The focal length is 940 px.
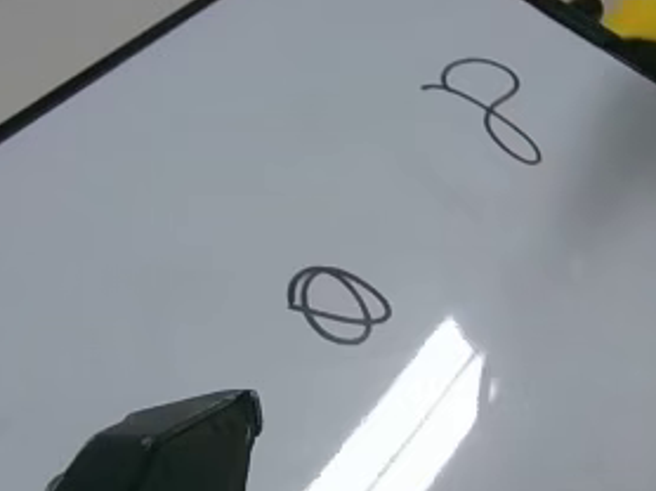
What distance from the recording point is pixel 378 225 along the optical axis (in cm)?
26.3

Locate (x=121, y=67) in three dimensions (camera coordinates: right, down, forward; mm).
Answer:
(-54, -47, 267)

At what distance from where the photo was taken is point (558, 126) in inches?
11.78

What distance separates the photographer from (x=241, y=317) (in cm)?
23.5

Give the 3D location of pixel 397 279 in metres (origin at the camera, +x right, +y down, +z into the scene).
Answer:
(0.020, 0.010, 0.254)

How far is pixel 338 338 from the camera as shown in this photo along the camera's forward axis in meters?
0.238

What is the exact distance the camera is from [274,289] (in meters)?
0.242

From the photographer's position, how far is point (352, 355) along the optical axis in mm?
236

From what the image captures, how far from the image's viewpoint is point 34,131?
24.7cm

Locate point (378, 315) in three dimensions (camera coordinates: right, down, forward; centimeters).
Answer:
(1.4, 1.9, 24.6)

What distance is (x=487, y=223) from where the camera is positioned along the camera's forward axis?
0.892 feet

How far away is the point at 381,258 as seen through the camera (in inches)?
10.08
